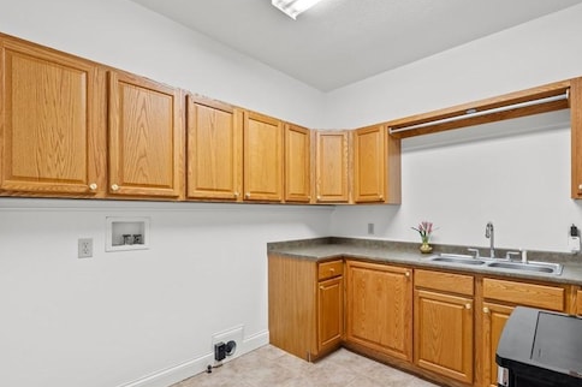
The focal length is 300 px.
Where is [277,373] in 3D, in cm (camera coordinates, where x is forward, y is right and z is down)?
(244, -11, 148)

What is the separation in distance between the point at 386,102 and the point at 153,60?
220cm

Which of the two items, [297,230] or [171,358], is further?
[297,230]

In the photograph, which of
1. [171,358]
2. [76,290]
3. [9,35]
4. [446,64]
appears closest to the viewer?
[9,35]

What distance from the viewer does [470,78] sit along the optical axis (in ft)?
8.66

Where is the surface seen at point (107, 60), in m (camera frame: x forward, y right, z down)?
(2.18, -1.22, -0.89)

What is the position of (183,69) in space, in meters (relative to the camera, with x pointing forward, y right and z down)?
(2.58, -0.86, -1.00)

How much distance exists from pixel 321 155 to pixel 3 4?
246cm

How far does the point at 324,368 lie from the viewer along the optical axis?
250 centimetres

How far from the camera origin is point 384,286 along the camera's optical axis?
2522 millimetres

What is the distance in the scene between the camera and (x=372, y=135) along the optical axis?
3.11 m

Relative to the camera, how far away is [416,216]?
9.85 feet

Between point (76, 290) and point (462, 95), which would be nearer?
point (76, 290)

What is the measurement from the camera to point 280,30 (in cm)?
260

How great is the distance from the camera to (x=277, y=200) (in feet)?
9.31

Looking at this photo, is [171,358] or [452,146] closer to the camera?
[171,358]

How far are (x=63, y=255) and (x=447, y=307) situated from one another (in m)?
2.62

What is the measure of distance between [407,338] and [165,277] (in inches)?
77.7

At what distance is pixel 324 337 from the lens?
261cm

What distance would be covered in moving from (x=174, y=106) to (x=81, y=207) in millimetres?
896

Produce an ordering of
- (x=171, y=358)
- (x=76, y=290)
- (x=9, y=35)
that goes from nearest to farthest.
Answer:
(x=9, y=35), (x=76, y=290), (x=171, y=358)

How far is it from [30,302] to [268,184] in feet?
5.83

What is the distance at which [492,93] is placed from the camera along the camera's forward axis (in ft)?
8.22
